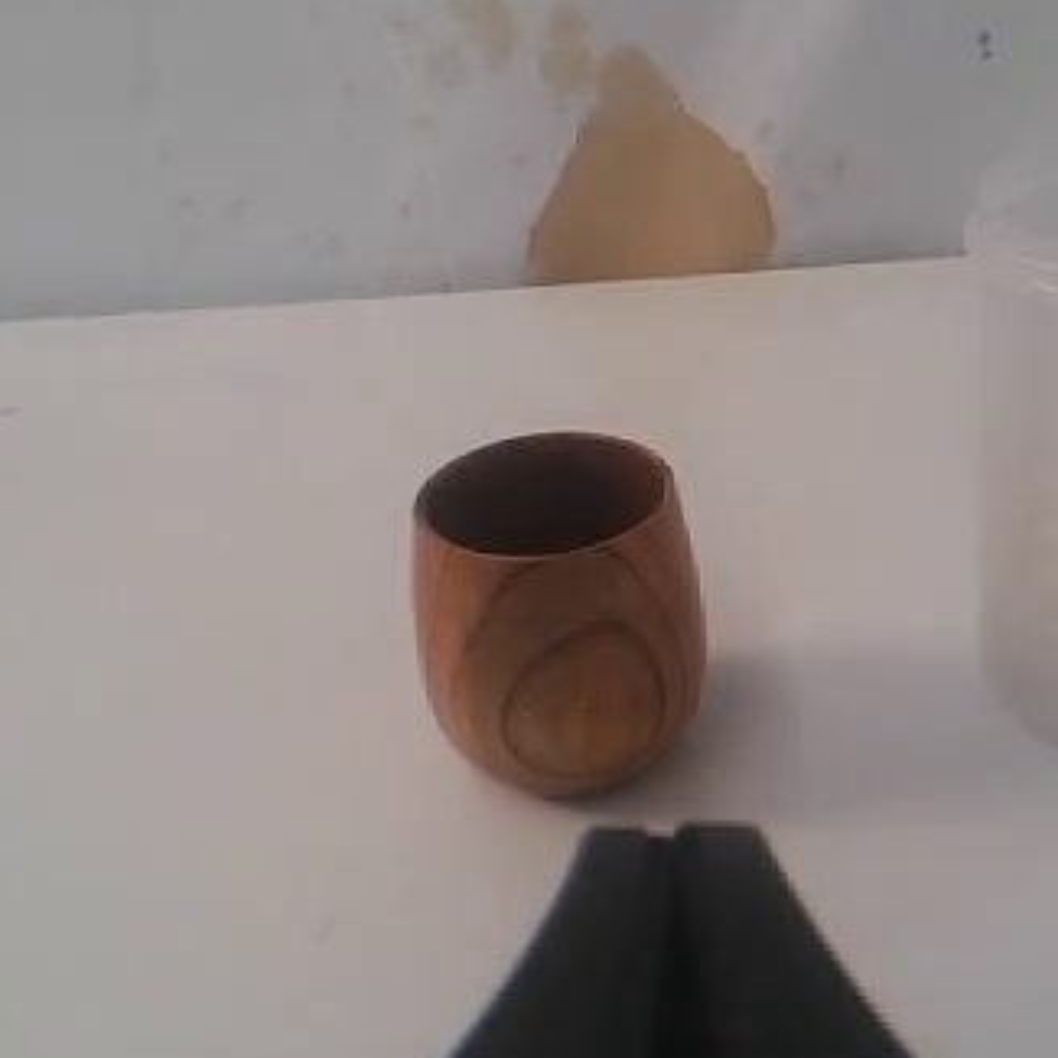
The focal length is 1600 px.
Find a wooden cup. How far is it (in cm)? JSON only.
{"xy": [558, 574], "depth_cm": 37.0}
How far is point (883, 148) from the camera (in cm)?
71.4
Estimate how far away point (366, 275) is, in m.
0.736
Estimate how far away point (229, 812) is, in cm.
41.4
